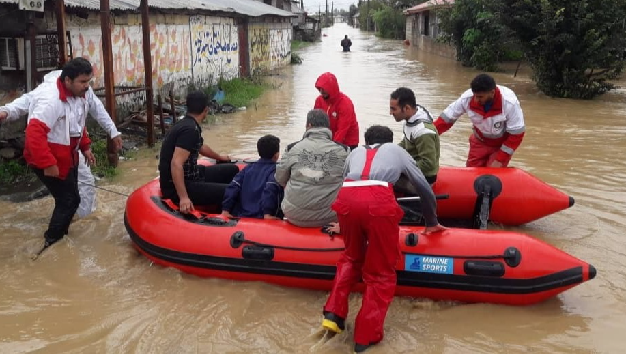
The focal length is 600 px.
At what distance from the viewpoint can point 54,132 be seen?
488cm

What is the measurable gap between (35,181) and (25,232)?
1639mm

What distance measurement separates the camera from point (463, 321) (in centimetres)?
406

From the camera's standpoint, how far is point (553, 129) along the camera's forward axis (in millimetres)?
10977

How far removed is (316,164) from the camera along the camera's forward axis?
172 inches

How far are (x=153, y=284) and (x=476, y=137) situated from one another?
11.4 ft

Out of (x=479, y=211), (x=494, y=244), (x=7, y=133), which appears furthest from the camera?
(x=7, y=133)

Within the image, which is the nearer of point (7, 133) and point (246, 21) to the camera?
point (7, 133)

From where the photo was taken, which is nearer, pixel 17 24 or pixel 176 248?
pixel 176 248

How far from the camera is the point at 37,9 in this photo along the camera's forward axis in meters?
6.74

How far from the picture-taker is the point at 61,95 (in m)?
4.83

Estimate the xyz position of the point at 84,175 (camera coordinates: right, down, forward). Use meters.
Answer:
(-2.16, -0.03, 5.66)

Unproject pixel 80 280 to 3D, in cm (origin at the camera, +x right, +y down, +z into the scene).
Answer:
(-185, 81, 474)

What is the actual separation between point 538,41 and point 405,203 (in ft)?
37.0

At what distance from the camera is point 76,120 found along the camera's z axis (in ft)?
16.5

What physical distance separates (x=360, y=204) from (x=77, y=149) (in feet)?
9.19

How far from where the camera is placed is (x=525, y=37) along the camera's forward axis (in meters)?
14.9

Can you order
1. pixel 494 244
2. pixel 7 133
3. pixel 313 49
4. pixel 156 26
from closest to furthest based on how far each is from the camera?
pixel 494 244
pixel 7 133
pixel 156 26
pixel 313 49

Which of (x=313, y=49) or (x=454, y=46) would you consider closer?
(x=454, y=46)

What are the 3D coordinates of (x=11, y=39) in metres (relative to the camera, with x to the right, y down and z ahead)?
(-3.60, -1.66, 7.12)

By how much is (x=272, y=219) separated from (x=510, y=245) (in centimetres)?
182

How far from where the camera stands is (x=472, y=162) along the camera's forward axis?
6160mm

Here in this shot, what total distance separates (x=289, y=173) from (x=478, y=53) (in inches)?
746
